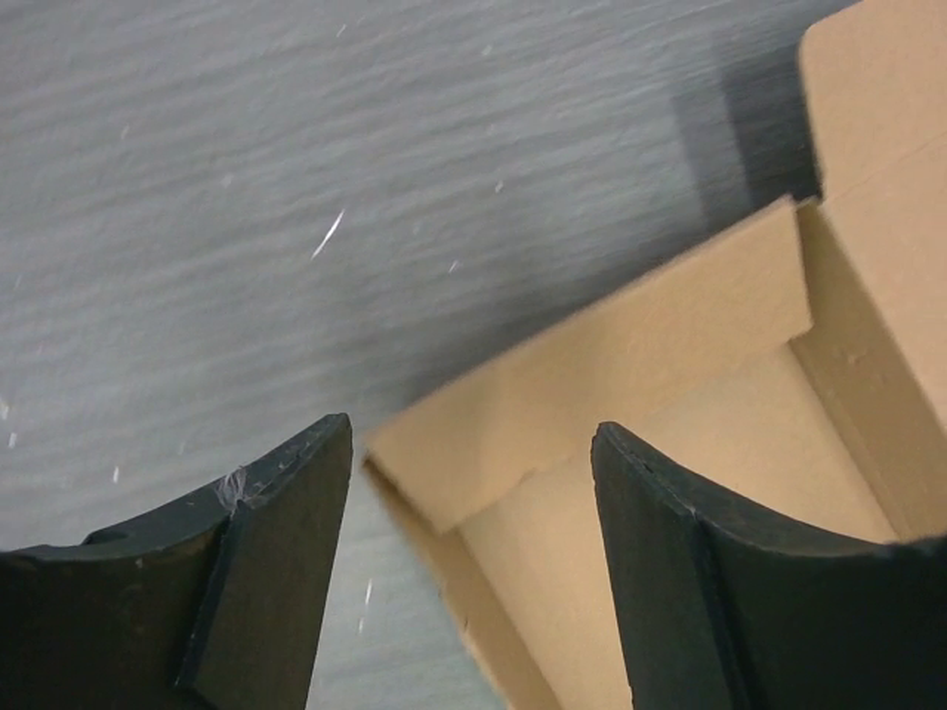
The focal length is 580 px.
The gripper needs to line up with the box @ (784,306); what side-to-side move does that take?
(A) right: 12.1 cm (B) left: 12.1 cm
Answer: (A)
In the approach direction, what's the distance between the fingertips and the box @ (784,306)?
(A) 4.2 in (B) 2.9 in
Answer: (B)
